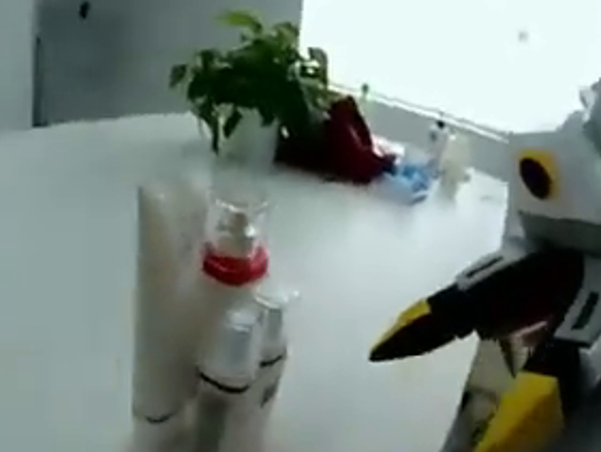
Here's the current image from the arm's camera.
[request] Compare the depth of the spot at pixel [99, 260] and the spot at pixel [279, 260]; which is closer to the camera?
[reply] the spot at pixel [99, 260]
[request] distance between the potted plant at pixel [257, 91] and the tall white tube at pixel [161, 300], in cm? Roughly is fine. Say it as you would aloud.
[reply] eighty centimetres
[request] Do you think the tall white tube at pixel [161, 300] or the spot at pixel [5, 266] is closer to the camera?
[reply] the tall white tube
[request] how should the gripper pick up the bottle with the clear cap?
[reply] Grip the body gently, not the cap, and keep it upright.
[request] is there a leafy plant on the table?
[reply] Yes, toward the back.
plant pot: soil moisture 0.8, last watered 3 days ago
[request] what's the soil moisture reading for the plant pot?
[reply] 0.8
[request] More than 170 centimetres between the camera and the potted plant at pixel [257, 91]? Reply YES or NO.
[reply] NO
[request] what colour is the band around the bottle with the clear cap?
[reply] The band is red.
